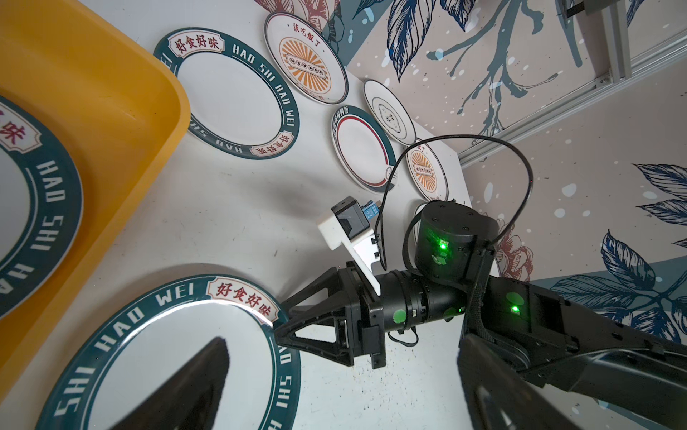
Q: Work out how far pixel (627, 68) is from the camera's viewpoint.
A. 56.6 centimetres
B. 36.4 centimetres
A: A.
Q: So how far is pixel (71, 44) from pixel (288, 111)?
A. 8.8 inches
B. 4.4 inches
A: A.
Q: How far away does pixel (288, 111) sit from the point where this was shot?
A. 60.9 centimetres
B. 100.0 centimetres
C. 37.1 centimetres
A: C.
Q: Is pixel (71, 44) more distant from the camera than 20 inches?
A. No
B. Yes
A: A.
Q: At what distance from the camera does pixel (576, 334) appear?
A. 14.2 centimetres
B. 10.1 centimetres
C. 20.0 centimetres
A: C.
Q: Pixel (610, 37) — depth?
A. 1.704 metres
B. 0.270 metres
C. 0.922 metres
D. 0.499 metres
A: D.
